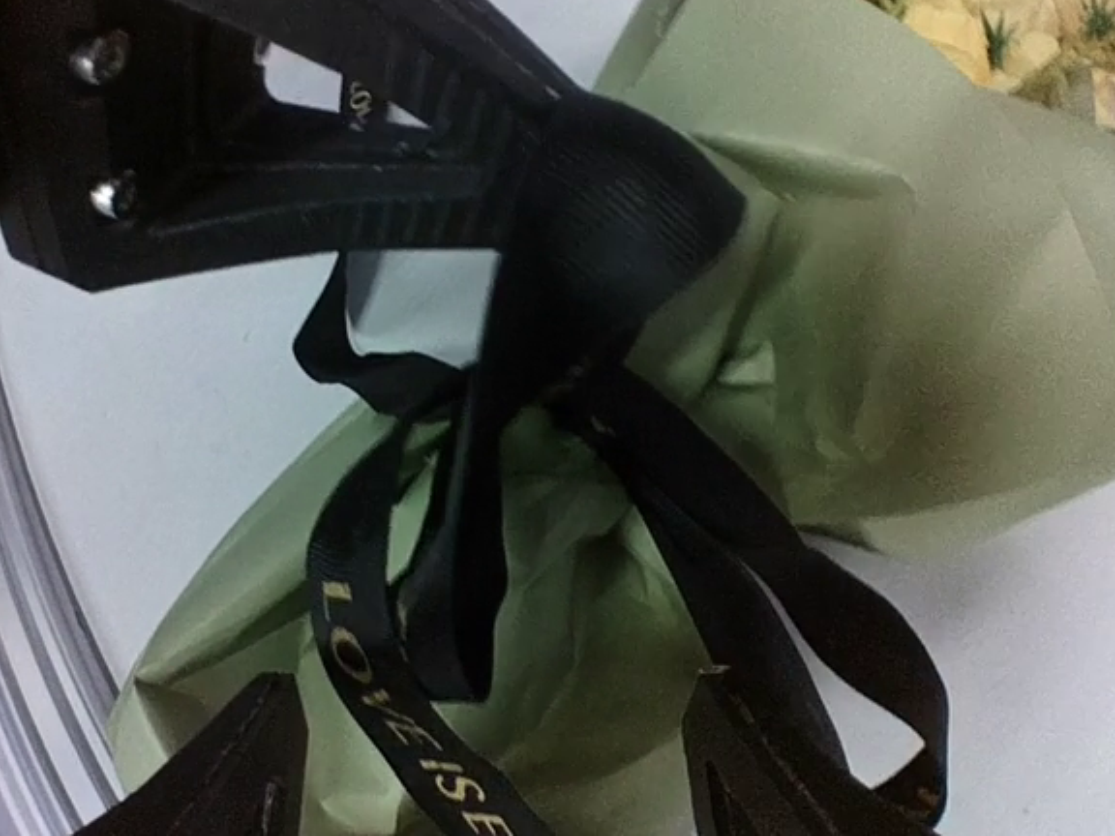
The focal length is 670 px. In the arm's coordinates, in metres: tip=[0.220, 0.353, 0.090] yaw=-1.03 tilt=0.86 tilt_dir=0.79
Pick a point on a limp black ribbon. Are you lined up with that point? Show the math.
Limp black ribbon: at (353, 653)
Spot straight below the gripper: (565, 676)
Error right in the image ≈ -0.026 m
Error up in the image ≈ 0.007 m
Image right, in the arm's axes = (cos(yaw), sin(yaw)) = (cos(-1.03), sin(-1.03)) = (0.515, -0.857)
Image up, in the arm's axes = (-sin(yaw), cos(yaw)) = (0.857, 0.515)
Move = error right × image right + error up × image up = -0.026 × (0.515, -0.857) + 0.007 × (0.857, 0.515) = (-0.007, 0.026) m
Target = tip + move = (0.220, 0.353) + (-0.007, 0.026) = (0.213, 0.379) m
Distance to move = √((-0.007)² + 0.026²) = 0.027 m
Lined up (within 0.02 m)? 0.027 ≥ 0.02, so no
